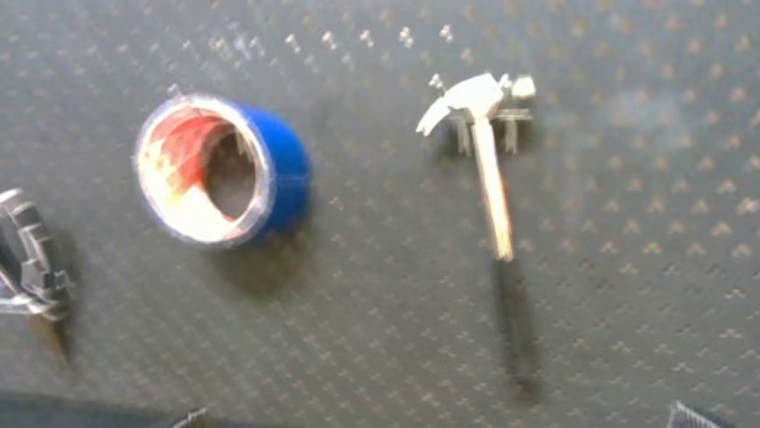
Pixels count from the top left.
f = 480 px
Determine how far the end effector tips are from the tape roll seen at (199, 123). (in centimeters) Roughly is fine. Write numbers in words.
twenty-eight centimetres
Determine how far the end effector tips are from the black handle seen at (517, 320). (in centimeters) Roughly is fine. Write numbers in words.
twenty-three centimetres
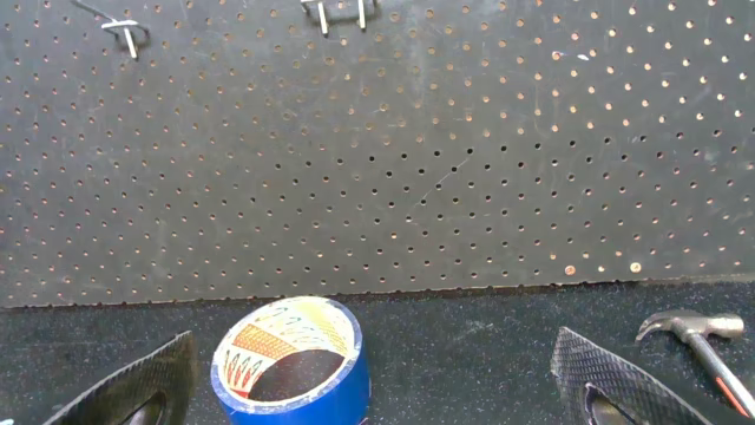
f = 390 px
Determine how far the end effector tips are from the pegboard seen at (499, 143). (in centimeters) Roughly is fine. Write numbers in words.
twenty-four centimetres
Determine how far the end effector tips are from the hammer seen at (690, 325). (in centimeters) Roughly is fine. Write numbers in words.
twenty-seven centimetres
